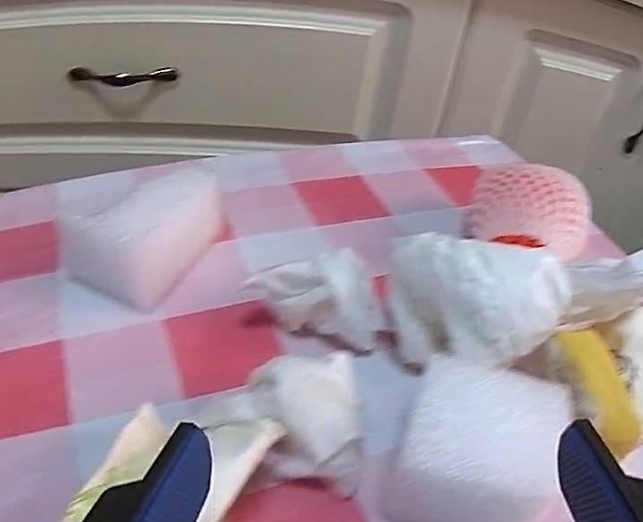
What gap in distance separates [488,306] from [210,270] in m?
0.17

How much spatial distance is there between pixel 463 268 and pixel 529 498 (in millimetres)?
108

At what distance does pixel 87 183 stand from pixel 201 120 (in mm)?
253

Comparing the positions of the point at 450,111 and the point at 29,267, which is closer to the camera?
the point at 29,267

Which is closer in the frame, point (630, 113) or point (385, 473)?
point (385, 473)

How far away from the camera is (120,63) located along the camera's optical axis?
562 millimetres

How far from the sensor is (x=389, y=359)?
11.45 inches

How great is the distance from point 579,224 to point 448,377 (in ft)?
0.55

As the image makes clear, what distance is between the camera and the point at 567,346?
24.1cm

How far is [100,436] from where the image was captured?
0.774 feet

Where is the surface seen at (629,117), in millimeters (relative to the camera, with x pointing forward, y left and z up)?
(625, -394, 194)

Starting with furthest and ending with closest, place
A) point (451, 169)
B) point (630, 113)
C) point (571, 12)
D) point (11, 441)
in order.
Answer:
point (630, 113) > point (571, 12) > point (451, 169) > point (11, 441)

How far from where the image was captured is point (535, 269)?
244 mm

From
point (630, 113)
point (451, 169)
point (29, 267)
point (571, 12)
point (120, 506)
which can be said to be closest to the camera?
point (120, 506)

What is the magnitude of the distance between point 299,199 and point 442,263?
0.556 feet

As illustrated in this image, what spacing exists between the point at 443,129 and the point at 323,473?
514mm

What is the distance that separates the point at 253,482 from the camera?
22.8 centimetres

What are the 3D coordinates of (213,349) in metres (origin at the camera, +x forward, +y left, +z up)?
(0.285, 0.057, -0.046)

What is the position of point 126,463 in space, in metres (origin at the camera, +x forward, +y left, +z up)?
(0.198, 0.078, -0.078)

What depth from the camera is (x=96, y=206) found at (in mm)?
368

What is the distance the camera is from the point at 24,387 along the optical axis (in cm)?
24.9

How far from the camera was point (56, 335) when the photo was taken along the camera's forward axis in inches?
10.95

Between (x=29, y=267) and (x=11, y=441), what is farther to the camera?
(x=29, y=267)
